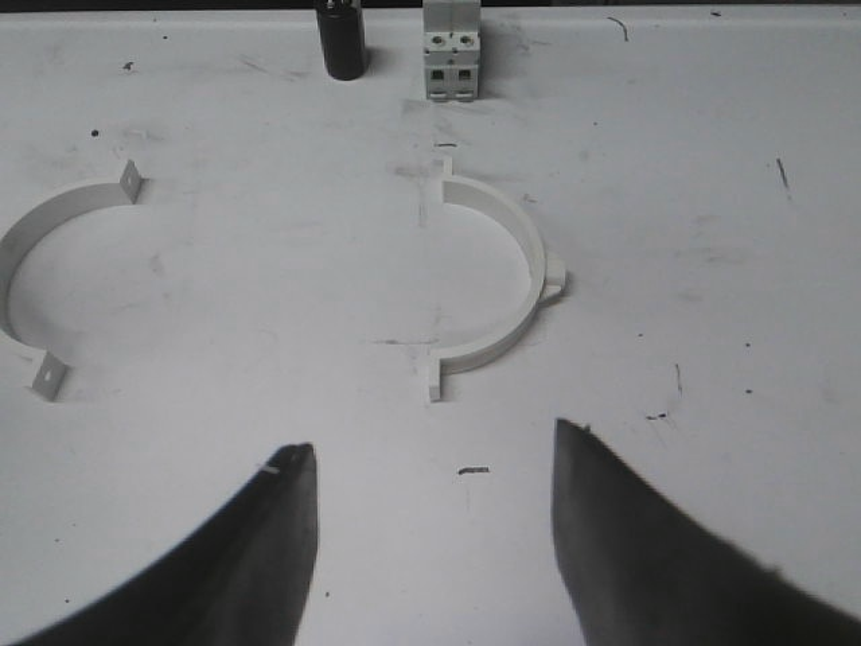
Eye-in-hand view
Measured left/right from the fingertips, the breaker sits 0.006 meters to the right.
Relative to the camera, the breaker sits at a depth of 0.419 meters.
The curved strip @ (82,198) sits 0.370 meters from the gripper's fingertips.
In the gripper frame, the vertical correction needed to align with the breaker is 0.073 meters up.
